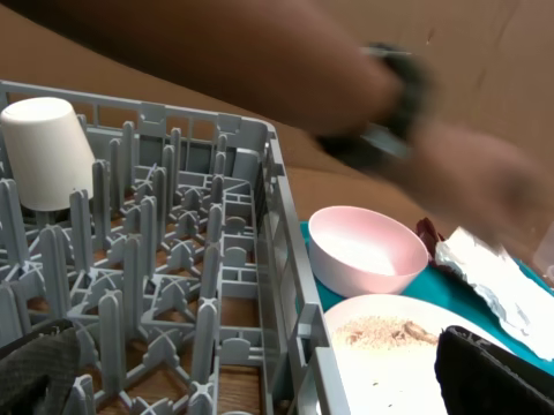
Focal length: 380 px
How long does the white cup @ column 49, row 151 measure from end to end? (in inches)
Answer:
~4.0 in.
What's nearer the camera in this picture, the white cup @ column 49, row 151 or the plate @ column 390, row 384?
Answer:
The plate.
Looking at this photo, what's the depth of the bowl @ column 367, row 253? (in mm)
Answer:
~400 mm.
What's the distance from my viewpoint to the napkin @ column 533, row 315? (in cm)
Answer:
~35.3 cm.
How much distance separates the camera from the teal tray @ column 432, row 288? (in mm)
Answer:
~395 mm.
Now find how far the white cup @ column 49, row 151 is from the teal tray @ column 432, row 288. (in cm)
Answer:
~39.4 cm.
